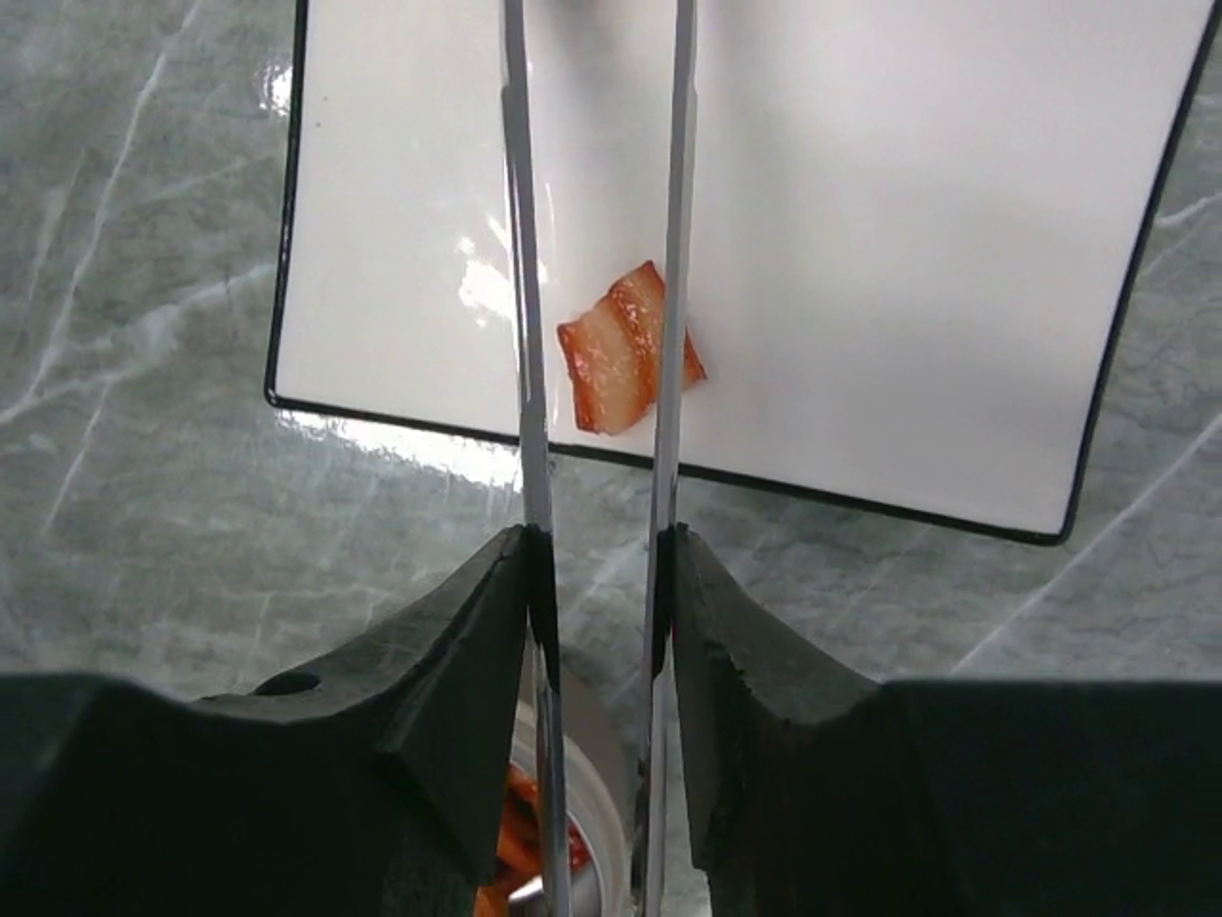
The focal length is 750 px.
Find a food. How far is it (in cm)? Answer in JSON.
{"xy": [613, 342], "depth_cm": 19.0}
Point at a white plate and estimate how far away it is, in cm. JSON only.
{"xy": [927, 172], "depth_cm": 18.4}
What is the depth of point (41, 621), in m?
0.247
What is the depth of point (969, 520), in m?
0.194
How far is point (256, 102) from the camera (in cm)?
20.3
